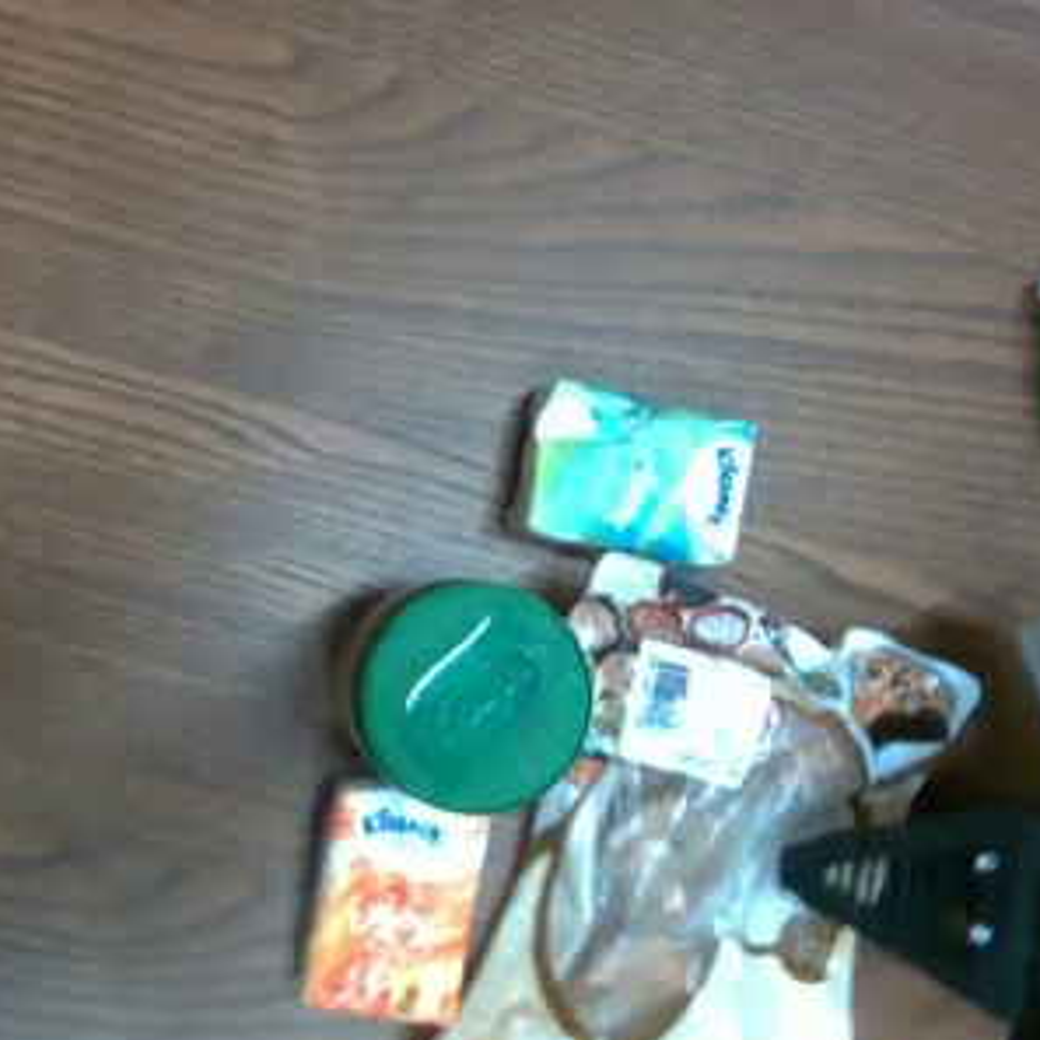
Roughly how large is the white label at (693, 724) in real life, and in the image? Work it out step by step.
Actual size ≈ 3.9 cm
Endpoints: (681, 771), (711, 659)
Apparent size = sqrt((711 - 681)^2 + (771 - 659)^2) = 116 px
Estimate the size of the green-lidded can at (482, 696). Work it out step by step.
Actual size ≈ 6.7 cm
Endpoints: (348, 696), (590, 696)
Apparent size = 590 - 348 = 242 px
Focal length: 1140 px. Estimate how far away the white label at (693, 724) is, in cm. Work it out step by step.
Depth = focal length * actual size / apparent size = 1140 * 3.9 / 116 = 38.3 cm
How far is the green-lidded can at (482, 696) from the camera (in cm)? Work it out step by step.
Depth = focal length * actual size / apparent size = 1140 * 6.7 / 242 = 31.6 cm
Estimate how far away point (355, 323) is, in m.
0.39
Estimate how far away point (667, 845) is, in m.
0.40
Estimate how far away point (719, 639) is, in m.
0.39
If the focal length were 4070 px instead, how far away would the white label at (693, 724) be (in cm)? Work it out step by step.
Depth = focal length * actual size / apparent size = 4070 * 3.9 / 116 = 136.8 cm
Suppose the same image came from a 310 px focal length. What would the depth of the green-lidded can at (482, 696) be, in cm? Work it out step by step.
Depth = focal length * actual size / apparent size = 310 * 6.7 / 242 = 8.6 cm
